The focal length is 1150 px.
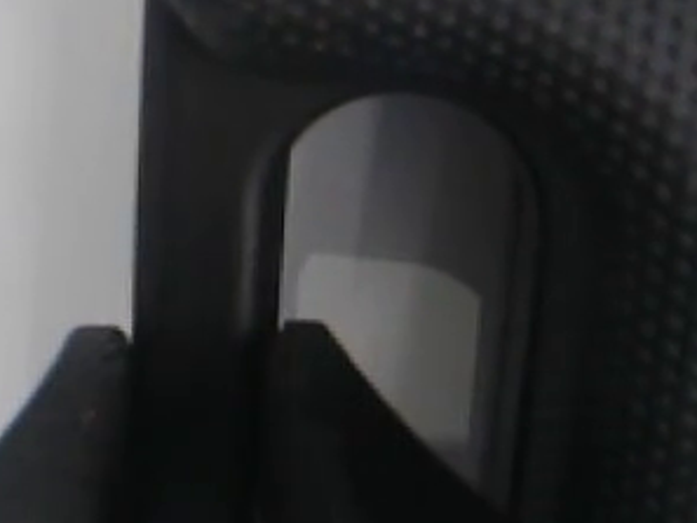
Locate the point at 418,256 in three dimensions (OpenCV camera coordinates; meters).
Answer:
(0.009, -0.001, 0.157)

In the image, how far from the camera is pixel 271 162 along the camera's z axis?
113 millimetres

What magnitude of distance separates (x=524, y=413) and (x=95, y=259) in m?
0.066

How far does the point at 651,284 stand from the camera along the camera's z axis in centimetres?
10.5

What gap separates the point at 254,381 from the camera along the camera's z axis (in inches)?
4.56

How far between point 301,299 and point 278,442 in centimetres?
5.9

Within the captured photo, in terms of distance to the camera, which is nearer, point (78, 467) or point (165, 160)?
point (78, 467)

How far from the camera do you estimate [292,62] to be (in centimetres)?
9.9

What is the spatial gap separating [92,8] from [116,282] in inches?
1.49

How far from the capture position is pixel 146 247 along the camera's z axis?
0.376ft

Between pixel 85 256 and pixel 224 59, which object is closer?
pixel 224 59

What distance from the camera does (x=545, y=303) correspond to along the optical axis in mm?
113

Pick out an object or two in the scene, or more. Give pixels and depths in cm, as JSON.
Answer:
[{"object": "handle bar", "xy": [195, 179], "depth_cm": 11.2}]

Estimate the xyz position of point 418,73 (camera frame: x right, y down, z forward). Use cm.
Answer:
(0.6, -1.6, 9.9)

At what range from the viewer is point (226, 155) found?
111mm

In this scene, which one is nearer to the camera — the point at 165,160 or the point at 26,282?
the point at 165,160

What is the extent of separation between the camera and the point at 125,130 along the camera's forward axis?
0.495 feet

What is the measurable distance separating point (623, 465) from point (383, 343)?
5.3 cm
